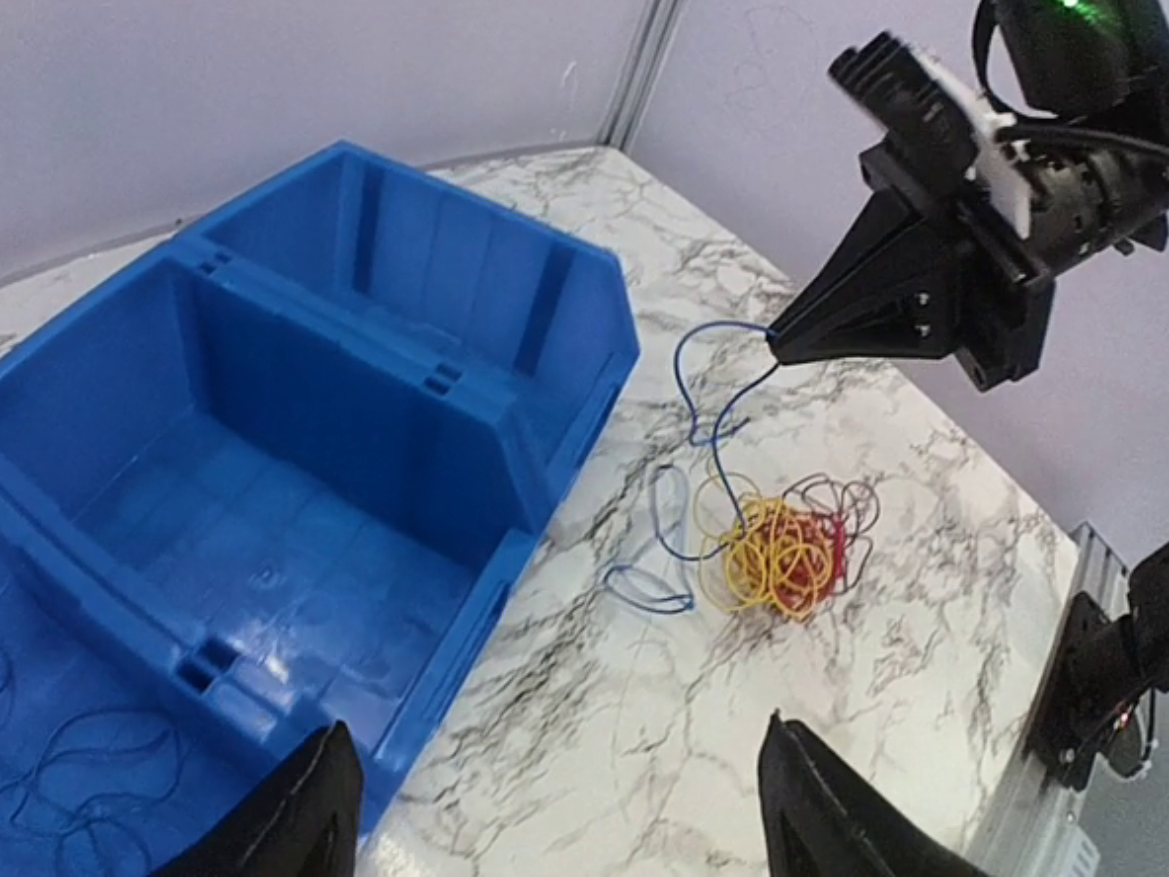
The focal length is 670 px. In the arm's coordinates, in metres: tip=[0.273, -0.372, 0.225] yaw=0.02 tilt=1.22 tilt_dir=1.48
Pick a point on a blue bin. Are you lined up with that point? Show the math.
Blue bin: pixel (56, 759)
Spot straight below the gripper: (426, 870)
Gap right in the picture: about -0.174 m
Gap up in the picture: about 0.013 m
Picture right, in the arm's axes = (cos(yaw), sin(yaw)) = (cos(0.02), sin(0.02)) = (1.000, 0.020)
Picture up, in the arm's axes = (-sin(yaw), cos(yaw)) = (-0.020, 1.000)
Move = gap right * picture right + gap up * picture up = -0.174 * (1.000, 0.020) + 0.013 * (-0.020, 1.000) = (-0.174, 0.010) m
Goal = tip + move = (0.273, -0.372) + (-0.174, 0.010) = (0.099, -0.362) m
Distance to move = sqrt((-0.174)^2 + 0.010^2) = 0.174 m
Lined up (within 0.02 m)? 0.174 >= 0.02, so no
